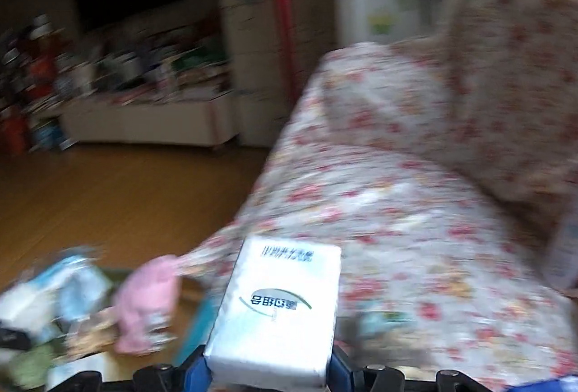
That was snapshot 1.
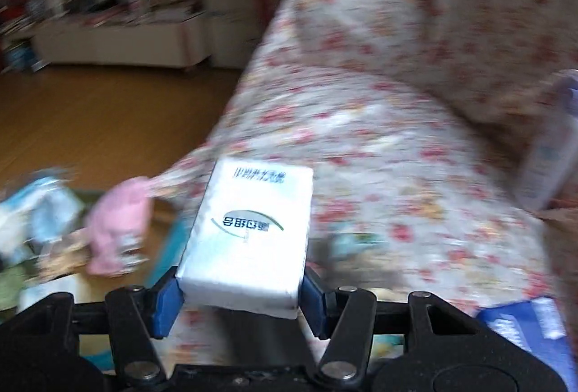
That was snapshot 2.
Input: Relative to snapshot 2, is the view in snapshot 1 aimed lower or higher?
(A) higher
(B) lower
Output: A
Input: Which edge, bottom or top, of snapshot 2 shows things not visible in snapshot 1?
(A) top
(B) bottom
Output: B
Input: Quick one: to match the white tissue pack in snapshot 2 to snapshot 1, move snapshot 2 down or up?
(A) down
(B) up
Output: A
